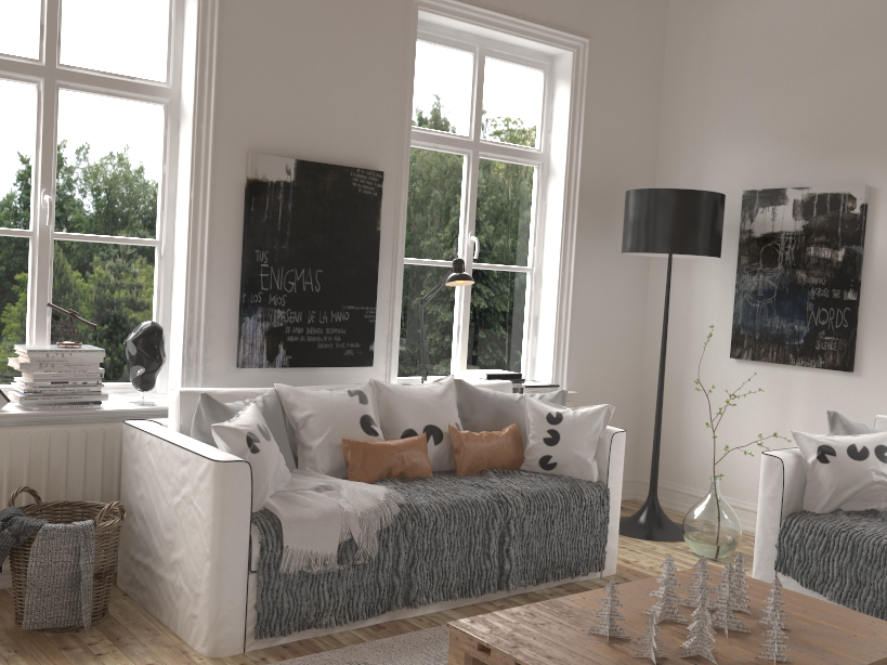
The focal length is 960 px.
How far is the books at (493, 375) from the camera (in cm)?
506.1
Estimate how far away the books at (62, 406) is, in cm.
372.3
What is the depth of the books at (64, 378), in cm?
371.3
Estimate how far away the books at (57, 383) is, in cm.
371.2
